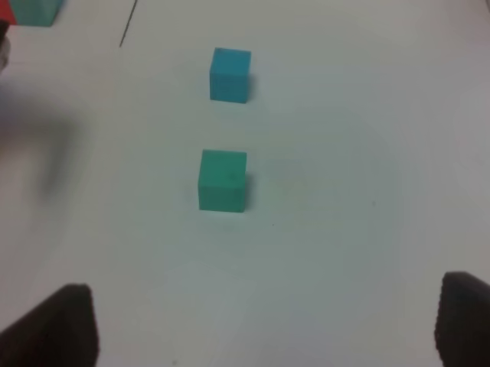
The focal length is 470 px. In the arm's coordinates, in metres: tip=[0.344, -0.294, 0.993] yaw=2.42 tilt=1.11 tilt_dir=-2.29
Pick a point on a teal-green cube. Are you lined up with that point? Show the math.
Teal-green cube: pixel (222, 186)
Where the gripper would land if lowered straight down: below the image
Error right in the image ~ -0.013 m
Error up in the image ~ 0.200 m
Image right, in the arm's axes = (cos(yaw), sin(yaw)) = (cos(2.42), sin(2.42)) = (-0.751, 0.661)
Image up, in the arm's axes = (-sin(yaw), cos(yaw)) = (-0.661, -0.751)
Move = error right * image right + error up * image up = -0.013 * (-0.751, 0.661) + 0.200 * (-0.661, -0.751) = (-0.122, -0.159) m
Goal = tip + move = (0.344, -0.294) + (-0.122, -0.159) = (0.222, -0.453) m
Distance to move = sqrt((-0.122)**2 + (-0.159)**2) = 0.200 m
Lined up (within 0.02 m)? 0.200 >= 0.02, so no
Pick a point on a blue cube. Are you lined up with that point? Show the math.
Blue cube: pixel (230, 65)
Where the gripper would land if lowered straight down: below the image
Error right in the image ~ -0.007 m
Error up in the image ~ 0.358 m
Image right, in the arm's axes = (cos(yaw), sin(yaw)) = (cos(2.42), sin(2.42)) = (-0.751, 0.661)
Image up, in the arm's axes = (-sin(yaw), cos(yaw)) = (-0.661, -0.751)
Move = error right * image right + error up * image up = -0.007 * (-0.751, 0.661) + 0.358 * (-0.661, -0.751) = (-0.231, -0.273) m
Goal = tip + move = (0.344, -0.294) + (-0.231, -0.273) = (0.113, -0.567) m
Distance to move = sqrt((-0.231)**2 + (-0.273)**2) = 0.358 m
Lined up (within 0.02 m)? 0.358 >= 0.02, so no
